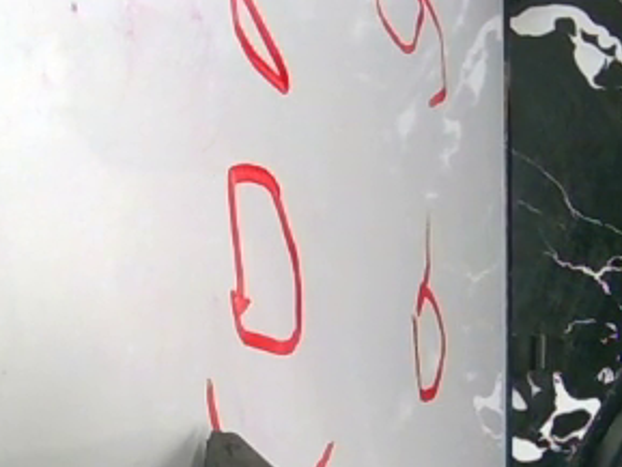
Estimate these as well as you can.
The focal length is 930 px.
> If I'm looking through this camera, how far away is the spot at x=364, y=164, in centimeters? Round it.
That's 22 centimeters.
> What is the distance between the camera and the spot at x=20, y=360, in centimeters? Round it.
The camera is 10 centimeters from the spot at x=20, y=360.
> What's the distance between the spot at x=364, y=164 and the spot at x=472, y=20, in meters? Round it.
approx 0.13 meters
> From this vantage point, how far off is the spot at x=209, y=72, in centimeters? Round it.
15 centimeters or so.
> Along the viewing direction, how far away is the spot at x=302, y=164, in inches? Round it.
The spot at x=302, y=164 sits about 7 inches away.
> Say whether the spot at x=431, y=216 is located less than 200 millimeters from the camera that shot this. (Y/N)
N
